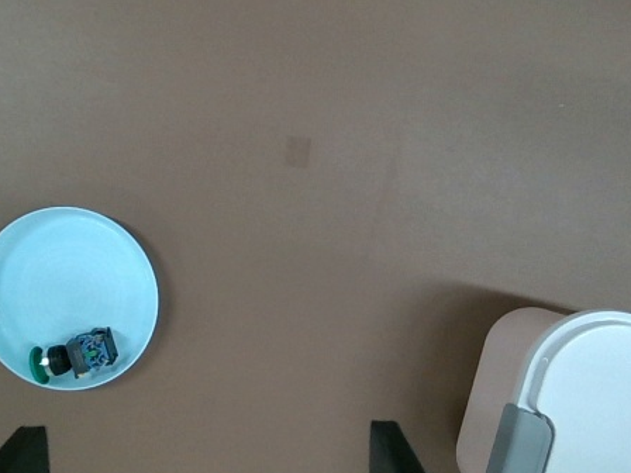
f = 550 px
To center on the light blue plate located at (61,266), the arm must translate left.
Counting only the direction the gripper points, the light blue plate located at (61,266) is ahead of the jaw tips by 39.1 centimeters.
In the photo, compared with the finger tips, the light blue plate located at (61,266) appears higher.
